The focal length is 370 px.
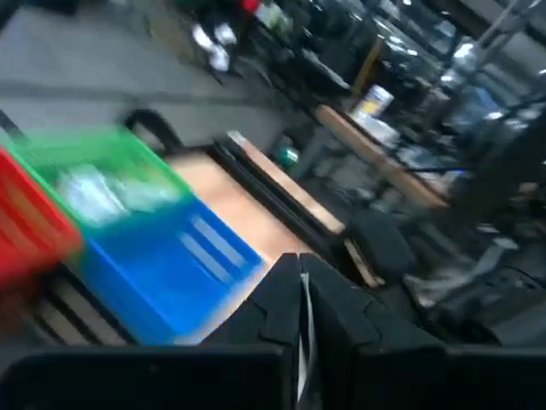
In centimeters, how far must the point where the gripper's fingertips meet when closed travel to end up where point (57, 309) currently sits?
22.4

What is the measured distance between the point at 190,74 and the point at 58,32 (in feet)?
4.359

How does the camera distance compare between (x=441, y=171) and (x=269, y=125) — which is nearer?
(x=441, y=171)

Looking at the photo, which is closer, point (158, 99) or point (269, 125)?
point (158, 99)

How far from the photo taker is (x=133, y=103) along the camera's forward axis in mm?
2547

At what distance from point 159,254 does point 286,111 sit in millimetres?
4600

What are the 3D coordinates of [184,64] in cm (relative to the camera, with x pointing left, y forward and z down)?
(95.3, 396.1, -151.6)

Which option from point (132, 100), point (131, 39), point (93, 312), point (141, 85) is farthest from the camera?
point (131, 39)

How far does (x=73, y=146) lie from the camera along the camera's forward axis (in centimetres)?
36.3

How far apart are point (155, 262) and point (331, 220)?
0.454m

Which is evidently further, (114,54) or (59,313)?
(114,54)

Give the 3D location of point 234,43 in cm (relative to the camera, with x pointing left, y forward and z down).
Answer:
(42.5, 408.7, -178.7)

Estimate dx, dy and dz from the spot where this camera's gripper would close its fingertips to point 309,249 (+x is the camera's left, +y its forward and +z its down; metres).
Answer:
(-0.052, 0.492, 0.053)

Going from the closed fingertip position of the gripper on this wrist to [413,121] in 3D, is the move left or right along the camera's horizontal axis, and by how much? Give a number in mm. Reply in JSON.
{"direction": "right", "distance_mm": 735}

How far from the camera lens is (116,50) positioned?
3.093 m

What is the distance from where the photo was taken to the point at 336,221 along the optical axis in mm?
772

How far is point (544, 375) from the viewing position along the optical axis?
3.6cm

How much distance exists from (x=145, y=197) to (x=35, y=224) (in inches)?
5.54

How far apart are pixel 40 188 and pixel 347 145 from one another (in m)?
1.654

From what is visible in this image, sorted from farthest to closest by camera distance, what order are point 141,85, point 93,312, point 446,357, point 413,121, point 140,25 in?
point 140,25
point 141,85
point 413,121
point 93,312
point 446,357

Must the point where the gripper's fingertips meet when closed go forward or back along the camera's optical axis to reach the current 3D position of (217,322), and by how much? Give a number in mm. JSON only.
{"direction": "forward", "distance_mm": 259}

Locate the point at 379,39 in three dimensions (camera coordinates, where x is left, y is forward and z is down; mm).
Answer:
(-1137, 3965, -1773)

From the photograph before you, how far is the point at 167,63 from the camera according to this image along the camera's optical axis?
3.658 m

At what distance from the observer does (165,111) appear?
9.046 feet

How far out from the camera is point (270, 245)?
0.541m

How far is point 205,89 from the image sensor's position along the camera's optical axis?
3722 mm

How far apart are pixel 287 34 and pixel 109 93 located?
2.472 meters
